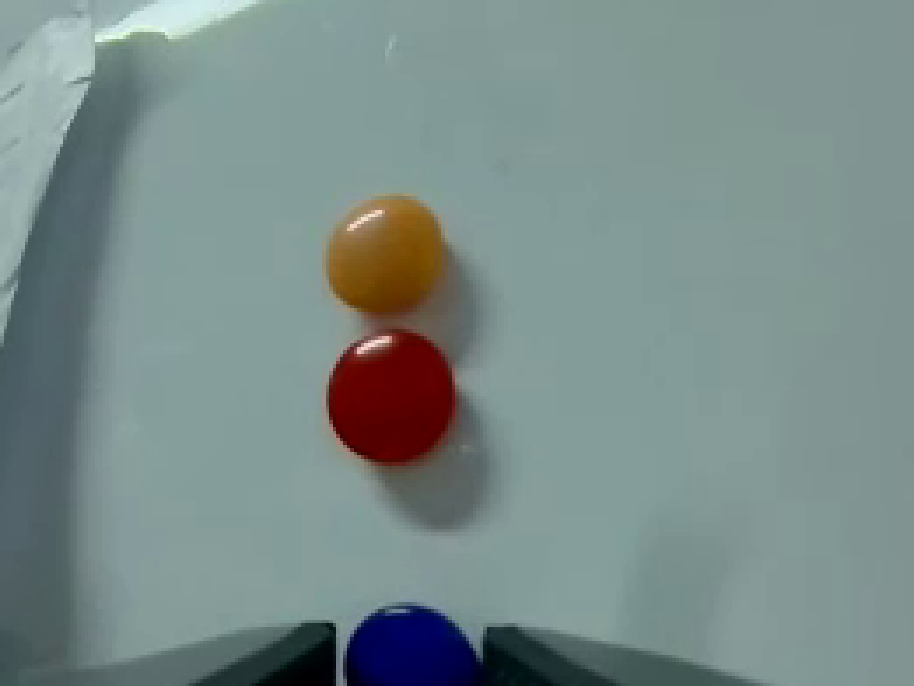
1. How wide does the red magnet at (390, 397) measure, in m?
0.028 metres, roughly.
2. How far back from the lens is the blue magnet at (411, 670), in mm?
108 millimetres.
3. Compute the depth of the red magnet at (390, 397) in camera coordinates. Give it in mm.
111 millimetres.
